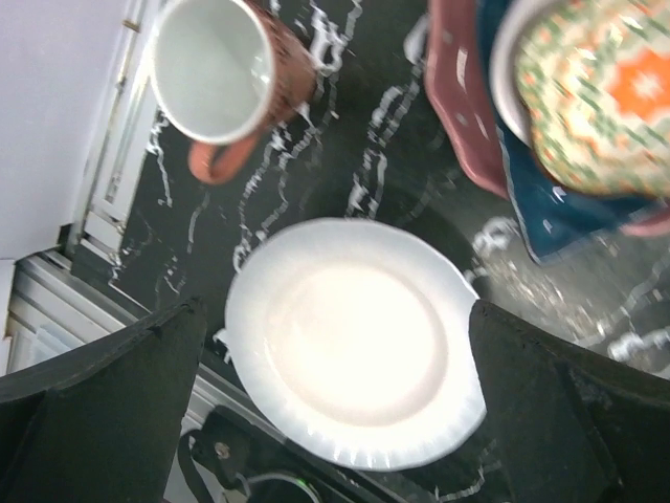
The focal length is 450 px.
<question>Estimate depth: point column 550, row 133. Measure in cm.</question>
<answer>20.1</answer>
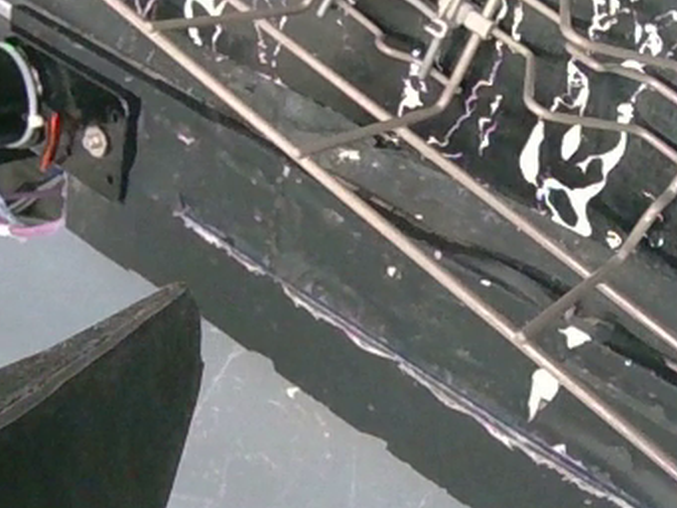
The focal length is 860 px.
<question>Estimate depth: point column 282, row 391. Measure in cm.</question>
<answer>49.4</answer>
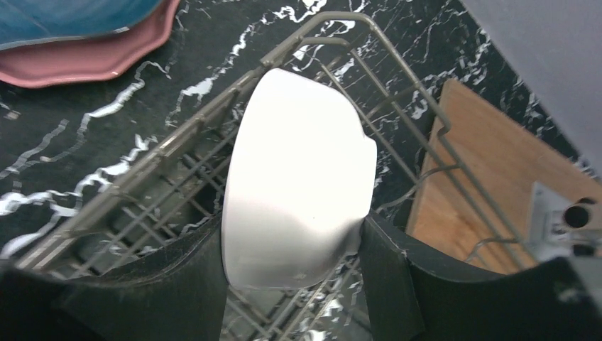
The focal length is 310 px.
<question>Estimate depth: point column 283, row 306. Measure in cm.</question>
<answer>27.4</answer>
